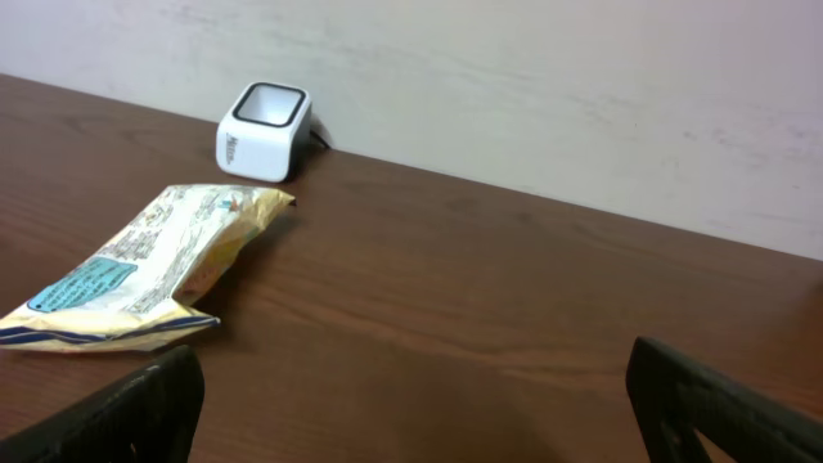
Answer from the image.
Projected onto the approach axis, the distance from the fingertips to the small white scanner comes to sixteen inches.
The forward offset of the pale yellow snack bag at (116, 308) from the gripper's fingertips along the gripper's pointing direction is five inches.
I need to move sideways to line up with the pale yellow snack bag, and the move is seven inches left.
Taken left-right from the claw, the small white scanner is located seven inches left.
